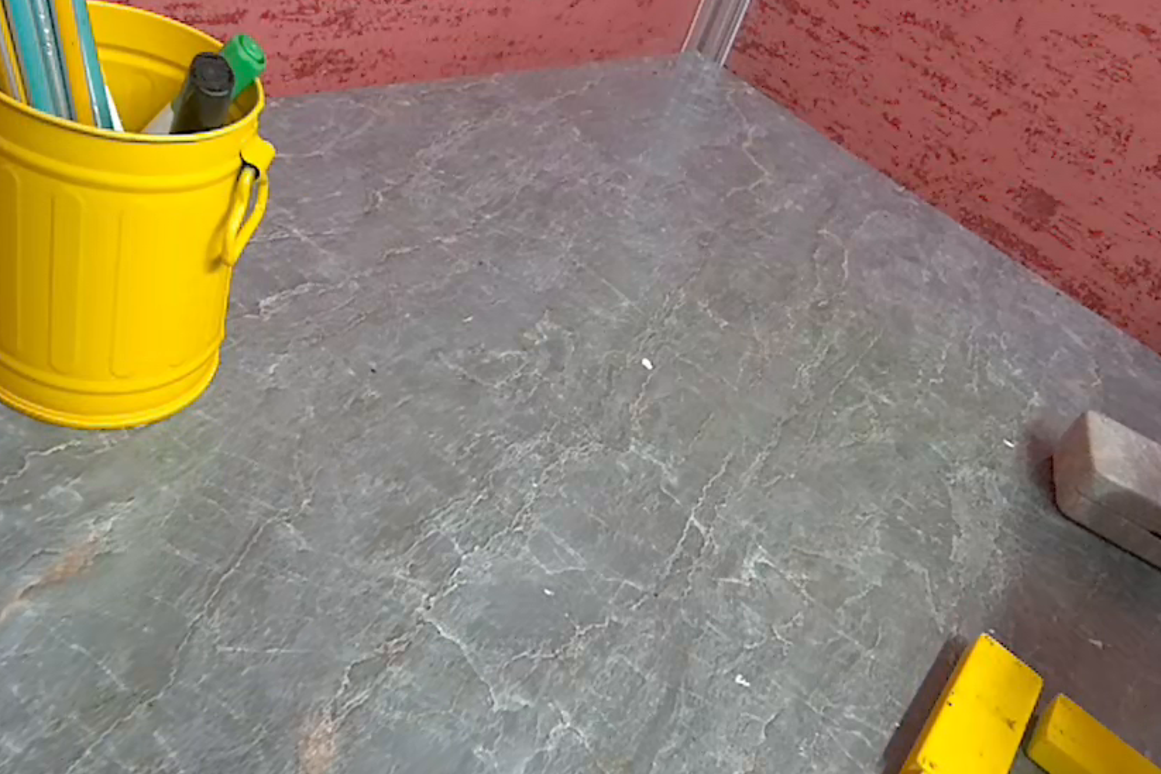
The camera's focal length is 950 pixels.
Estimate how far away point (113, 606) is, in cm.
30.6
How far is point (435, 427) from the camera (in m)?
0.42
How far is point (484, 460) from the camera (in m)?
0.41
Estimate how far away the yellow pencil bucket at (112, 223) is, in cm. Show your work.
True span ≈ 14.7 cm
Edges: (57, 423), (122, 6)
Apparent span = √((122 - 57)² + (423 - 6)²) = 422 px
Depth = focal length × true span / apparent span = 950 × 14.7 / 422 = 33.1 cm
